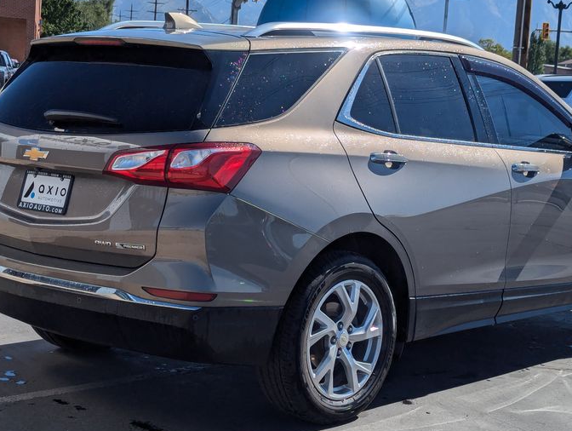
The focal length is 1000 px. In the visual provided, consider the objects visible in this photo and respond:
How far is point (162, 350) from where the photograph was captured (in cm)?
421

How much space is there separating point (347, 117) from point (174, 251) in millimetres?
1123

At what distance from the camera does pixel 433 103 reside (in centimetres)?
519

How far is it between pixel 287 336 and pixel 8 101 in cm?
181

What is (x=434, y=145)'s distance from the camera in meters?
5.04

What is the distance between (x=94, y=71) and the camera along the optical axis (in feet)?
15.0

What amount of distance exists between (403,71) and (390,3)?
1116cm

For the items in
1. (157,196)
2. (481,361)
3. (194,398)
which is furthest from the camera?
(481,361)

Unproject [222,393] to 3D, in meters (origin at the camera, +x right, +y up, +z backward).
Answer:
(-0.32, -0.90, -5.15)

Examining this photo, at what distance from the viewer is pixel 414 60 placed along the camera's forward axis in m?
5.20

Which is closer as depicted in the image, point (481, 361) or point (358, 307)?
point (358, 307)

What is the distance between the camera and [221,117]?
4.23m

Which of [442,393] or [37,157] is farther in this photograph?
[442,393]

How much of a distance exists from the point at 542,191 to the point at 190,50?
7.60ft

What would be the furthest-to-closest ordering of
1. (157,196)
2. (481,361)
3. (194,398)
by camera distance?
1. (481,361)
2. (194,398)
3. (157,196)

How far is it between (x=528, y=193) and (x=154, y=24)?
2230 millimetres

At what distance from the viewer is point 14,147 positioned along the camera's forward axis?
4.59 m

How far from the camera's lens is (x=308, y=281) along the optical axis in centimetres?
443

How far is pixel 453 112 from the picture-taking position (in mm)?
5277

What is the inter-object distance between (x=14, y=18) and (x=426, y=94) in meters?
65.7

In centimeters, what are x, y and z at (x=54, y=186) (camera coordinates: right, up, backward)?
(-102, 13, -445)

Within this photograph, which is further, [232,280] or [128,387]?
[128,387]

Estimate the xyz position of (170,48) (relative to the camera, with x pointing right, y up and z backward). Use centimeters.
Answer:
(-51, 74, -441)
